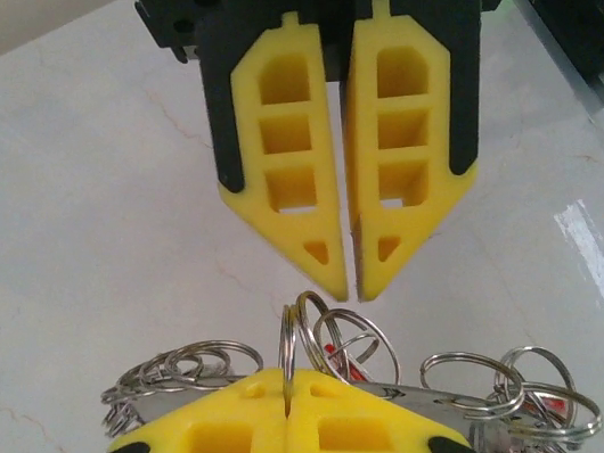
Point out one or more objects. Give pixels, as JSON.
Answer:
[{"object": "thin split ring", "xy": [287, 339]}]

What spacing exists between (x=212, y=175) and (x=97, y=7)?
41.7 centimetres

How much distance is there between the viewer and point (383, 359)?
0.263 m

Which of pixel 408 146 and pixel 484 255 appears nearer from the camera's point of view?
pixel 408 146

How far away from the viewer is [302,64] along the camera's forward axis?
9.7 centimetres

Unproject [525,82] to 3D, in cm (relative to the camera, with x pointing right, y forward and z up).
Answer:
(15.5, 31.6, 10.0)

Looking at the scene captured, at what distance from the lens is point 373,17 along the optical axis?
0.093m

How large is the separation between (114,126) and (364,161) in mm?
405

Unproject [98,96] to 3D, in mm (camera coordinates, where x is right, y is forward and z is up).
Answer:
(-218, 470, 140)

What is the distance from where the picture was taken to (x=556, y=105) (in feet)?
0.988

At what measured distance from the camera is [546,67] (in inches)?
12.46

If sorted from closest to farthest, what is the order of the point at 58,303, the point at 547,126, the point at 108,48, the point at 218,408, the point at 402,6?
the point at 218,408, the point at 402,6, the point at 547,126, the point at 58,303, the point at 108,48

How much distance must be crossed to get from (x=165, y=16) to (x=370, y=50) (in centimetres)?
5.5

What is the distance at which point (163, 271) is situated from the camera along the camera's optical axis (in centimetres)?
34.0

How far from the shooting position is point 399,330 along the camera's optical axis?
0.267 metres

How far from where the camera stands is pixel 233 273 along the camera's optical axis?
0.320 m

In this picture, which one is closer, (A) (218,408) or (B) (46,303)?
(A) (218,408)

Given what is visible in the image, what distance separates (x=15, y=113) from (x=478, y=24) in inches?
22.32
